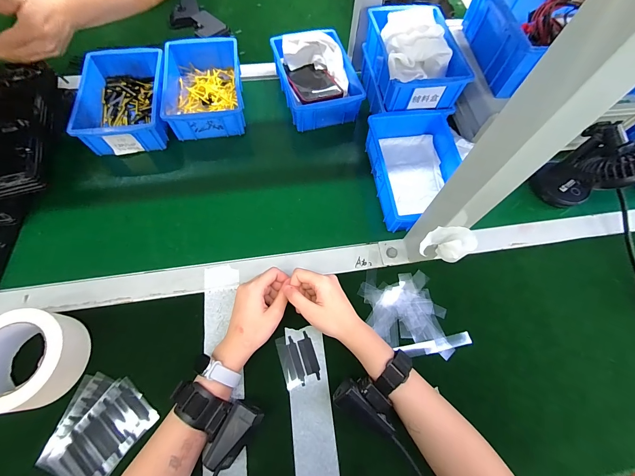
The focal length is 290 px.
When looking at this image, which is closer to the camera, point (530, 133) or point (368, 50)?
point (530, 133)

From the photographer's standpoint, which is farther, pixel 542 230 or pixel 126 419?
pixel 542 230

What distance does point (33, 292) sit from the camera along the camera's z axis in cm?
40.3

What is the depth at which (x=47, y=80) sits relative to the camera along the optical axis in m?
0.522

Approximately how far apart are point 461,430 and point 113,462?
399 mm

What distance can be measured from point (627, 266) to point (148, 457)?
2.363 feet

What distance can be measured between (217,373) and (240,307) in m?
0.077

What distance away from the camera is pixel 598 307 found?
434 millimetres

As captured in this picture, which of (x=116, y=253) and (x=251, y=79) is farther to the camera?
(x=251, y=79)

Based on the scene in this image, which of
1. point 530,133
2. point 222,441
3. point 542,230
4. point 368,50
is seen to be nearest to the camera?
point 530,133

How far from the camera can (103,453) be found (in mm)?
335

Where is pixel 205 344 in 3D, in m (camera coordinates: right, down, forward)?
(-0.151, 0.144, 0.387)

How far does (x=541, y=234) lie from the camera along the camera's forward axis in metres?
0.474

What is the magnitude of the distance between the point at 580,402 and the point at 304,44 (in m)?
0.725

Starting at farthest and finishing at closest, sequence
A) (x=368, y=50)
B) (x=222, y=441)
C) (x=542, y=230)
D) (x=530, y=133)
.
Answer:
(x=368, y=50)
(x=542, y=230)
(x=222, y=441)
(x=530, y=133)

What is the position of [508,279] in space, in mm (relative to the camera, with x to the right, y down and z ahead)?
(300, 65, 451)

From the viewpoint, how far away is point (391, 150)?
52.1cm

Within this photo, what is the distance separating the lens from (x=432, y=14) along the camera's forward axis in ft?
1.719

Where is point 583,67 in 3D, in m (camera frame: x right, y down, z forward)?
(0.155, -0.099, 0.167)

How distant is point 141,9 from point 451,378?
2.706 feet

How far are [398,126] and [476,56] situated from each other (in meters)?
0.187

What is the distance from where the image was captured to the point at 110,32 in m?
0.612

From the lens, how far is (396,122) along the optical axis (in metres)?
0.501
